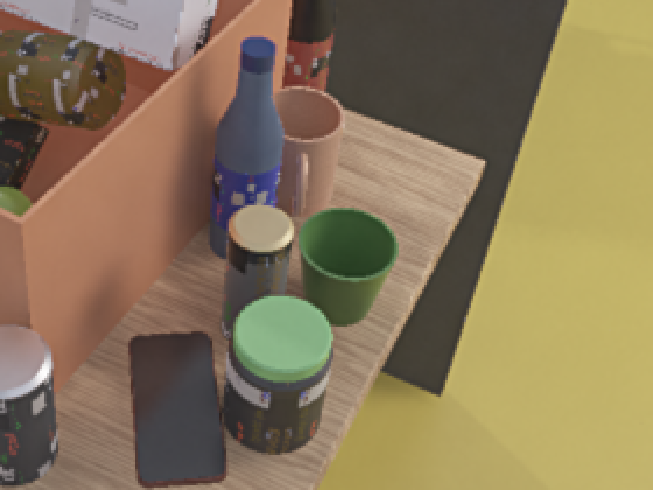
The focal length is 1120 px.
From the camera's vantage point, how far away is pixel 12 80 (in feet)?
3.26

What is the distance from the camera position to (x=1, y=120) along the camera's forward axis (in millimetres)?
1067

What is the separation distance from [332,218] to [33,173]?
312 mm

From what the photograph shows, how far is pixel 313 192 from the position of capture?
1093 millimetres

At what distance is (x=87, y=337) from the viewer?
0.94 metres

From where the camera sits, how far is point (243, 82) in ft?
3.04

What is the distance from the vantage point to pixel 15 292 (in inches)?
32.32

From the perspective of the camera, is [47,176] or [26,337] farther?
[47,176]

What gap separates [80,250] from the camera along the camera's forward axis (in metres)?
0.86

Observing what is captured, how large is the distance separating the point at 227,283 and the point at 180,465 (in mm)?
154

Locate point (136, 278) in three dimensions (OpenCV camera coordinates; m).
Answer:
(-0.168, 0.030, 0.988)

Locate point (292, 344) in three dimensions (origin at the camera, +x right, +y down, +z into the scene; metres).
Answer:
(-0.026, 0.075, 0.858)

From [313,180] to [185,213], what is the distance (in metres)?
0.13

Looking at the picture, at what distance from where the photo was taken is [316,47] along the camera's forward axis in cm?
112.8

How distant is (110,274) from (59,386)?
0.10 m
